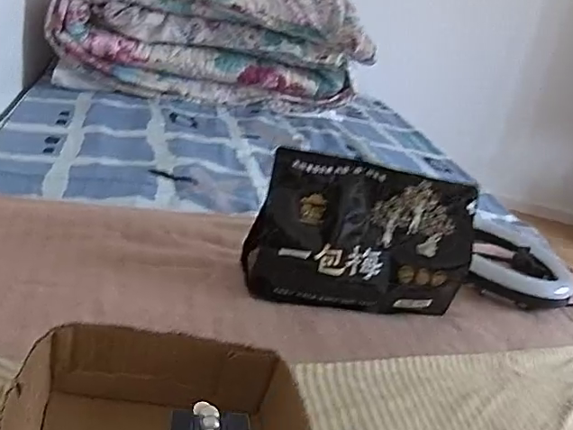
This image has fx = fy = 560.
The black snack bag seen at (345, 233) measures 145 mm across.
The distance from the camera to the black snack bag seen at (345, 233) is 529 mm.
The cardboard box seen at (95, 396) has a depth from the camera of 383 mm.
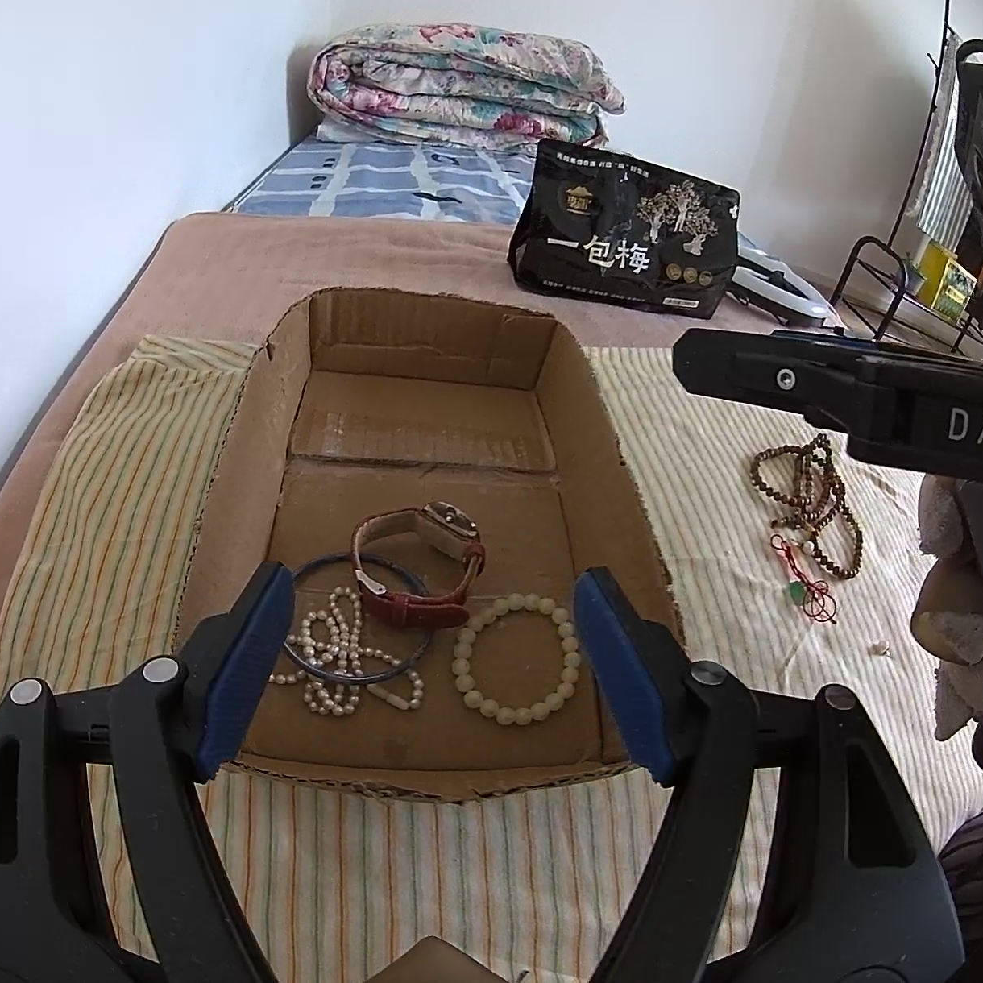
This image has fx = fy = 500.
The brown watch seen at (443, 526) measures 56 mm across.
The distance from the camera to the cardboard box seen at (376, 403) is 306 mm.
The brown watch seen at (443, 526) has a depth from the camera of 223 mm.
